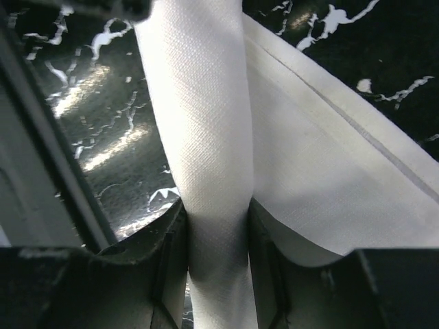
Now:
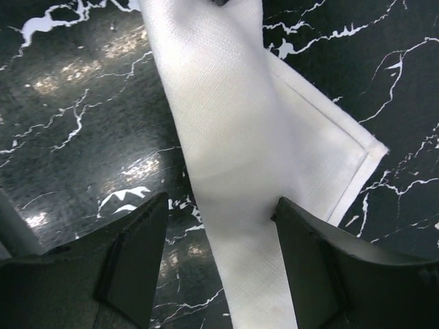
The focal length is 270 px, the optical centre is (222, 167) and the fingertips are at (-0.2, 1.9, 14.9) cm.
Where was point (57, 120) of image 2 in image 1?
[117, 121]
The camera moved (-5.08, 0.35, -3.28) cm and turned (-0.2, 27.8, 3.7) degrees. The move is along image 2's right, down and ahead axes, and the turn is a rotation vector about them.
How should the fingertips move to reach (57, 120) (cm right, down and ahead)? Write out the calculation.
Same point in image 1: (117, 121)
Lens distortion: small
Corrected for the turn = (117, 121) rotated by (0.2, -27.8, -3.7) degrees = (-94, 115)
Parallax in x = -94 − 57 = -151 px
Pixels from centre = -94 − 222 = -316 px
Depth = (focal length × move right − pixels from centre × move ahead) / parallax = (270 × (-5.08) − (-316) × (-3.28)) / (-151) = (-1371.6 − 1036.48) / (-151) = -2408.08 / (-151) = 15.9 cm
Right of the camera = (x − centre x) × depth / focal length = (57 − 222) × 15.9 / 270 = -9.7 cm
Down from the camera = (y − centre y) × depth / focal length = (120 − 167) × 15.9 / 270 = -2.8 cm
Offset = (right, down, depth) − fingertips = (-9.7, -2.8, 15.9) − (-0.2, 1.9, 14.9) = (-9.5, -4.7, 1.0) cm
Would the fingertips close on that exact spot? no
